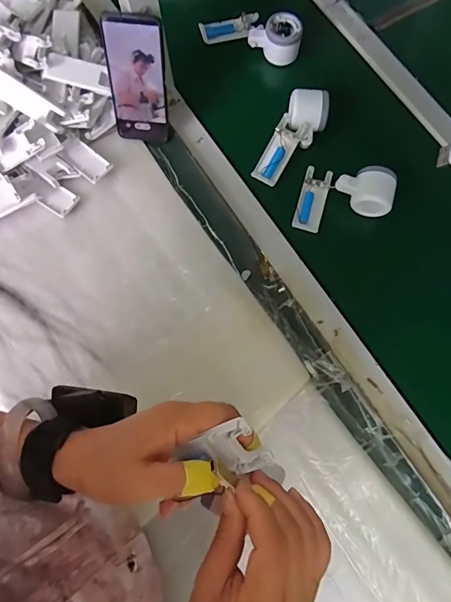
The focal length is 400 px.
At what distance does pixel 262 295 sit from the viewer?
1.849ft

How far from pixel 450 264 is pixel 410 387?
10.34 inches

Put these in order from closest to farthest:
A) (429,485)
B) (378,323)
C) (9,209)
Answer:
1. (429,485)
2. (9,209)
3. (378,323)

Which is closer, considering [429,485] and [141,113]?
[429,485]

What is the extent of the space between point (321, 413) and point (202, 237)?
0.288 m

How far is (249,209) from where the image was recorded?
60.2cm

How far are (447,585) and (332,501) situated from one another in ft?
0.516

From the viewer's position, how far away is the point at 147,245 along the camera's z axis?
1.896ft

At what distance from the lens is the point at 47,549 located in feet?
0.871

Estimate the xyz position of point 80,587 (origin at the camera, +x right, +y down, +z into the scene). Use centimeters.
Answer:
(-9.6, 18.9, 27.7)

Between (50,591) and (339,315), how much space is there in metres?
0.435

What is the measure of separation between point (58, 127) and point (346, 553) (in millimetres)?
679

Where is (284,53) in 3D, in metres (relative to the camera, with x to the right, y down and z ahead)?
(0.097, -0.403, 0.639)

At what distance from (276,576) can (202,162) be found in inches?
21.18

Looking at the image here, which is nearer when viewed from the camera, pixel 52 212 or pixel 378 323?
pixel 52 212

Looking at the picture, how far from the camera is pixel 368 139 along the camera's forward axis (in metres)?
0.750

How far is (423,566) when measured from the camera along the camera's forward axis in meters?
0.485

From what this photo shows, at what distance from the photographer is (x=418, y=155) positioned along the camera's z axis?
75.1 centimetres

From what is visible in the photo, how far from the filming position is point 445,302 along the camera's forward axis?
806 millimetres

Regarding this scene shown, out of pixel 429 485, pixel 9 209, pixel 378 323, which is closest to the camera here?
pixel 429 485

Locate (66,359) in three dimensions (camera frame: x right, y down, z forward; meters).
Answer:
(-0.212, 0.078, 0.552)

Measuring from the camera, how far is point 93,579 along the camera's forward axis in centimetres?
29.0

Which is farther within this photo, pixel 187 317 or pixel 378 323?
pixel 378 323
